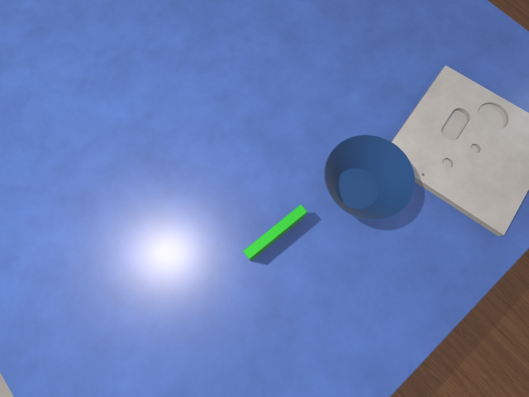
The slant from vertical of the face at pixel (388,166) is 27 degrees.
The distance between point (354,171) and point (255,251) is 18 cm.
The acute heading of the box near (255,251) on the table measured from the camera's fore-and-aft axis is 50 degrees.
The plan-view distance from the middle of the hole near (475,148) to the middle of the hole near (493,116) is 6 cm.
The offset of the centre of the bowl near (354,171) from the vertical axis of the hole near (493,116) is 24 cm.
